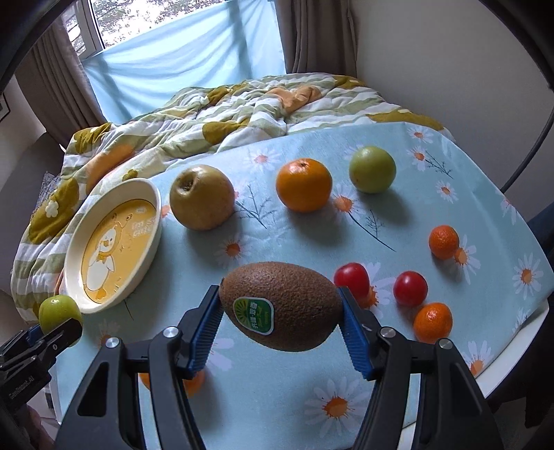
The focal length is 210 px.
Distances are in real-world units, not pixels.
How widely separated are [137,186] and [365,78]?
4.411 ft

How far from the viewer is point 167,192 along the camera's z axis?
27.7 centimetres

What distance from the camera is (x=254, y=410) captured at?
0.430 ft

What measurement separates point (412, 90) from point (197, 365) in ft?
3.748

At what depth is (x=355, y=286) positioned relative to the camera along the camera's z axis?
158 millimetres

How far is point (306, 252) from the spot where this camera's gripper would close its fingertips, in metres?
0.081

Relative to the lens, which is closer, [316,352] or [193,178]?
[316,352]

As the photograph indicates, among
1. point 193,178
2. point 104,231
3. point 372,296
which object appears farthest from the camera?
point 104,231

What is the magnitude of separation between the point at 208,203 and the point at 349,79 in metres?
1.110

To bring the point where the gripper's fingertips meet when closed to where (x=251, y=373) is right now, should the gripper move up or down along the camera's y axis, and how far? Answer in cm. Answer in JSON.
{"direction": "down", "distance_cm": 7.8}

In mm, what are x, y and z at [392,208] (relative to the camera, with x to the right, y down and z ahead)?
(132, -33, 218)

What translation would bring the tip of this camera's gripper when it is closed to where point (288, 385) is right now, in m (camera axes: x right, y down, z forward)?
(0.008, 0.084, 0.012)

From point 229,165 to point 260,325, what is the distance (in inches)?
9.98

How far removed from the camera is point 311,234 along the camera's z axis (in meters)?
0.213

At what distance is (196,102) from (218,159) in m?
0.824

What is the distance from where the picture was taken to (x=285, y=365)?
0.496 ft

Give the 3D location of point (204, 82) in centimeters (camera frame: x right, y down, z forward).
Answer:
(-48.5, -102.9, 108.6)

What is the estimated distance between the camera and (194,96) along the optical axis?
87.6cm

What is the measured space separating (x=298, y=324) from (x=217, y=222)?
0.159 meters

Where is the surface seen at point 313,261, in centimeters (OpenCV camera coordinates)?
(3.4, 2.3, 19.8)

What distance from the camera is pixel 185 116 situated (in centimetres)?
80.3

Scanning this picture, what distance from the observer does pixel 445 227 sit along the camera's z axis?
0.543 ft

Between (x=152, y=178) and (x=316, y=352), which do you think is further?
(x=152, y=178)

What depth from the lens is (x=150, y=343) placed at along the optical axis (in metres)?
0.062

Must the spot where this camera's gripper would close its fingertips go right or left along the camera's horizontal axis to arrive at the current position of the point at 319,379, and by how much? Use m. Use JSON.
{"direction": "right", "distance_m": 0.033}

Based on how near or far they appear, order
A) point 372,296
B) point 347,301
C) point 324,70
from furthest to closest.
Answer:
1. point 324,70
2. point 372,296
3. point 347,301

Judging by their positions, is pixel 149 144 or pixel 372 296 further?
pixel 149 144
